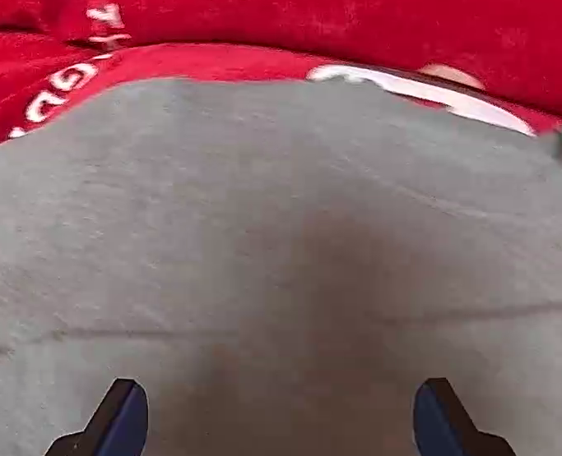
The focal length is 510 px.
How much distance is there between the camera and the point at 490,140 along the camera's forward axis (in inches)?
10.32

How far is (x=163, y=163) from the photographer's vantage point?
245 mm

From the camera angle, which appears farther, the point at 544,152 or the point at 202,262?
the point at 544,152

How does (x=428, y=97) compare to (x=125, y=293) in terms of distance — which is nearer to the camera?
(x=125, y=293)

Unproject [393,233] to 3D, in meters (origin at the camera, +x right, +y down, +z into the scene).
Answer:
(0.049, 0.002, 0.216)

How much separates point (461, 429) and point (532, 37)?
0.231 meters

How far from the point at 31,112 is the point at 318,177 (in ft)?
0.769

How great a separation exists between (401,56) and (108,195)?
0.189 m

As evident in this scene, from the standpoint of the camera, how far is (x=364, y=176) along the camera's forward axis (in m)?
0.240

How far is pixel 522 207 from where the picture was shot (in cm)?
22.7

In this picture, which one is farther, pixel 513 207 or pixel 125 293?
pixel 513 207

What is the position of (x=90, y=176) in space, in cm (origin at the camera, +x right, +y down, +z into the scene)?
(-9.5, -2.7, 24.2)

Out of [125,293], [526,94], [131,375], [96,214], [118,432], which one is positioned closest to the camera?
[118,432]

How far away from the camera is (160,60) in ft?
1.143

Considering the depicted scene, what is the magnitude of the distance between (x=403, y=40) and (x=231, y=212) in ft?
0.496

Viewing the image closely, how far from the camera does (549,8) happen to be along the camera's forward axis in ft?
0.722

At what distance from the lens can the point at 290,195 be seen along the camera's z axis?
23.1 cm

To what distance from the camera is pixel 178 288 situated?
199mm

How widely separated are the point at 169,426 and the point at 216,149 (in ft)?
0.464

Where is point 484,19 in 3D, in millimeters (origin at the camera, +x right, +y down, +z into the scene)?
(110, -115, 243)

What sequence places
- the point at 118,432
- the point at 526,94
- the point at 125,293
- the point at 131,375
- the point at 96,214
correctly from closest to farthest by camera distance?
the point at 118,432, the point at 131,375, the point at 125,293, the point at 96,214, the point at 526,94

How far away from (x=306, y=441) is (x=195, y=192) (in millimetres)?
126

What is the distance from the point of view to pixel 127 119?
0.268m
